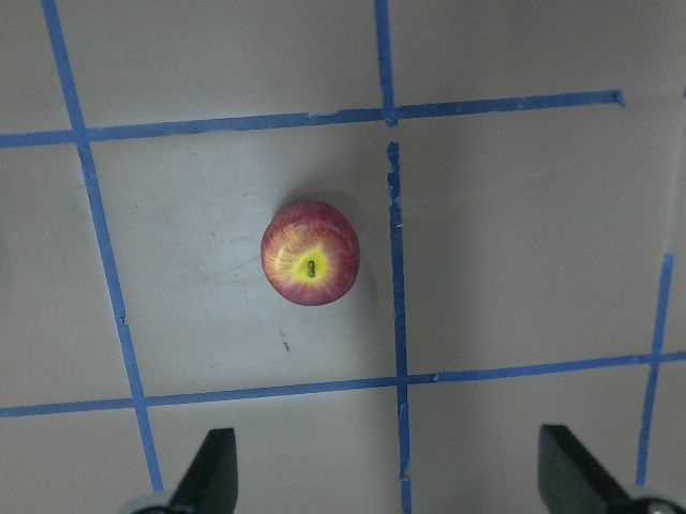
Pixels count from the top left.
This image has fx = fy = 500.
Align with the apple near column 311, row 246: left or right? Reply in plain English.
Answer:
Hmm, left.
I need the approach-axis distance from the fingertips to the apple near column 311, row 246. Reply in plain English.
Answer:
Around 19.6 centimeters forward.
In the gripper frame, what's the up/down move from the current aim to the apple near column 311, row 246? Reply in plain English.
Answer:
Nudge it 4.4 centimeters up.
